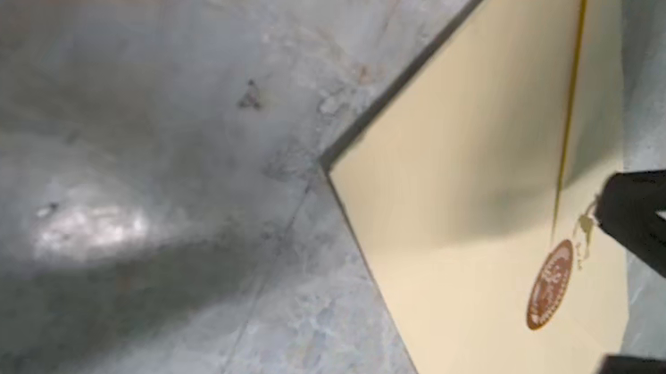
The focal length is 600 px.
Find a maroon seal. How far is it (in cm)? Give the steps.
Location: (557, 270)
Edge pixels: (535, 330), (565, 240)
Size in pixels = sqrt((565 - 535)^2 + (330 - 240)^2) = 95 px
Physical size ≈ 3.1 cm
Distance from the camera = focal length * physical size / size in pixels = 600 * 3.1 / 95 = 19.6 cm
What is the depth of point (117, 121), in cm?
8.1
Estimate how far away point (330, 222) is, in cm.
11.7
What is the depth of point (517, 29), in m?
0.142
